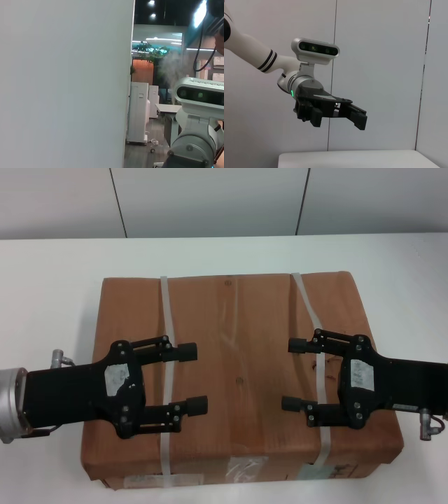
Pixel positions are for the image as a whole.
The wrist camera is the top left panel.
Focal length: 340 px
What is the direct line distance between the spot at <79, 10> and the spot at <121, 53>? Measure in cm. Format: JSON
Answer:
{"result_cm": 14.2}
What is the direct line distance between the spot at <102, 136> and the spot at <40, 123>? Measure in cm. Format: JSON
Answer:
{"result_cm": 15.5}
What is the direct line distance between the spot at <8, 24> and the spot at <176, 53>? Measure in cm. Format: JSON
Answer:
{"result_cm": 620.0}
